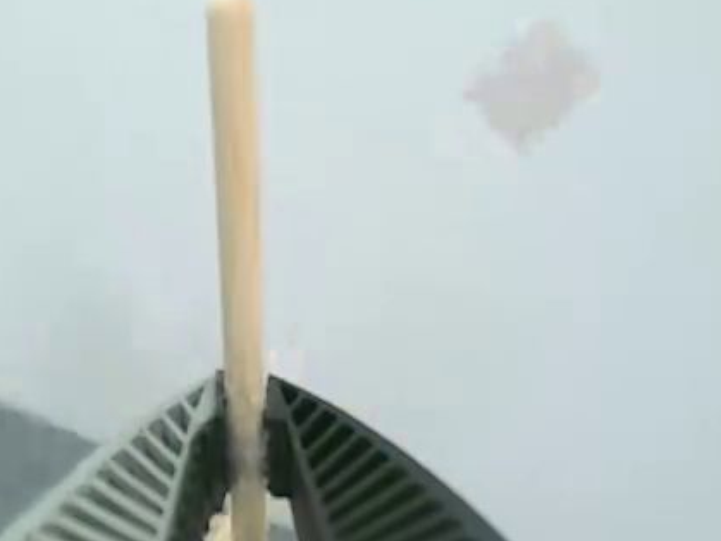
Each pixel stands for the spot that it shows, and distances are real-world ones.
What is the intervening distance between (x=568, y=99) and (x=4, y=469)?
408 millimetres

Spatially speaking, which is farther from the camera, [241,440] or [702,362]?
[702,362]

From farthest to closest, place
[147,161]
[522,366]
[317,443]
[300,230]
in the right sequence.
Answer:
1. [522,366]
2. [300,230]
3. [147,161]
4. [317,443]

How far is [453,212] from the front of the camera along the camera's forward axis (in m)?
0.501

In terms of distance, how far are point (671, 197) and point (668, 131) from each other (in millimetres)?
47

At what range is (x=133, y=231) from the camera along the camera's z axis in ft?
1.524

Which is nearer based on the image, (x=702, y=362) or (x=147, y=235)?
(x=147, y=235)

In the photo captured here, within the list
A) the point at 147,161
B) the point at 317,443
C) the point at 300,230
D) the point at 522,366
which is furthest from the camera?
the point at 522,366

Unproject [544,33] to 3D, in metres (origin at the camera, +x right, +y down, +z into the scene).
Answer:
(0.103, -0.133, 0.449)

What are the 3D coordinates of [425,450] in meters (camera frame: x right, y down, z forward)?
(0.050, 0.140, 0.611)

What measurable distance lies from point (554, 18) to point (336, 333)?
0.240 m

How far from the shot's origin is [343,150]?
0.464 meters

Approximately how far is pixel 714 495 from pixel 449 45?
0.473m

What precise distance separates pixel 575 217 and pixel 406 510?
0.449 metres

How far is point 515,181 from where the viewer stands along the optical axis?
496mm

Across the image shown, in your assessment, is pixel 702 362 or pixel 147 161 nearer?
pixel 147 161

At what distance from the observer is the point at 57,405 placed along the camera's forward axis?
52.0 cm

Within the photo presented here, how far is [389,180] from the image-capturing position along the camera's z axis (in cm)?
48.0

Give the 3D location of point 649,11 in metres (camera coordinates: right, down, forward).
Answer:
(0.161, -0.145, 0.452)

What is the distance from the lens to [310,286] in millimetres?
512

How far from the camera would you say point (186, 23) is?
16.02 inches

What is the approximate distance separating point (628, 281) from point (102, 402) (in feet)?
1.221

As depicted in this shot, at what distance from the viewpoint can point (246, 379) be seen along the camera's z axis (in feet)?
0.390
